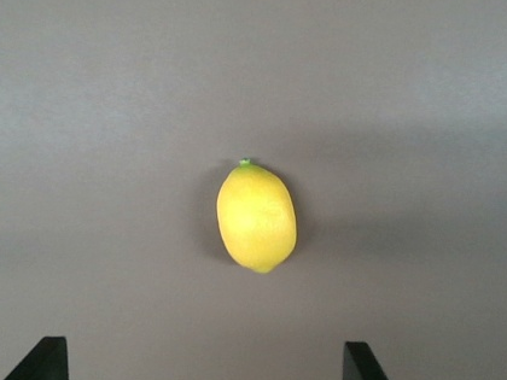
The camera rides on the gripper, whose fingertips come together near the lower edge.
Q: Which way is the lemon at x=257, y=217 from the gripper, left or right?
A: Relative to the end effector, the lemon at x=257, y=217 falls on the right.
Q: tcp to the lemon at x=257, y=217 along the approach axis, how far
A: To be level with the lemon at x=257, y=217, the gripper must still advance 20cm.
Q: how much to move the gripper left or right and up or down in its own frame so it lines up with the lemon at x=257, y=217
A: Aligning the claw with the lemon at x=257, y=217 in the gripper's own frame takes 3cm to the right and 2cm up.
